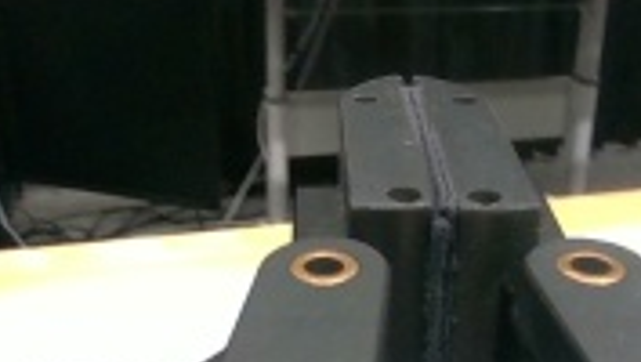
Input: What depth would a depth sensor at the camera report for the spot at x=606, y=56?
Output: 250 cm
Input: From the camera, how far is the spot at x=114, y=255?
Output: 51 cm
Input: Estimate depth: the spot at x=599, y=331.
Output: 7 cm
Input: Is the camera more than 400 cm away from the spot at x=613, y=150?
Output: nope
